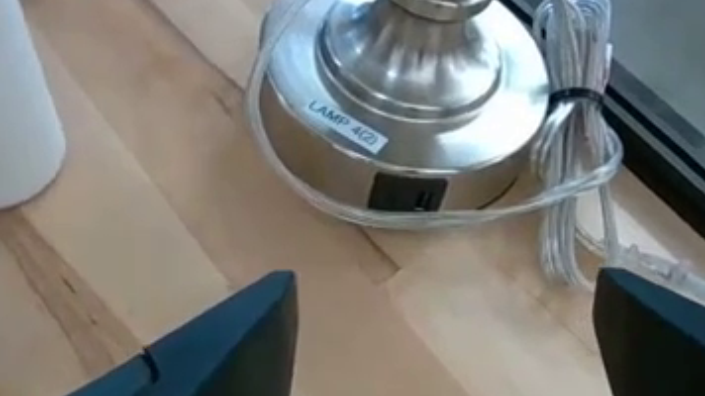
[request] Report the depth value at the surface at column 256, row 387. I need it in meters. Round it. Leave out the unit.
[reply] 0.08
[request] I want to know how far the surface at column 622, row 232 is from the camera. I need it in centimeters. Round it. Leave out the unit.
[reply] 27
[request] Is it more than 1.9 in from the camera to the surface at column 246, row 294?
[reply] Yes
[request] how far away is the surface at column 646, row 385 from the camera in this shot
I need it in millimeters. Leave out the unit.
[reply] 87
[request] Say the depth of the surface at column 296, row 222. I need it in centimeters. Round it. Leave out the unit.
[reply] 26
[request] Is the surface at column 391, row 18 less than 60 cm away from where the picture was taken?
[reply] Yes
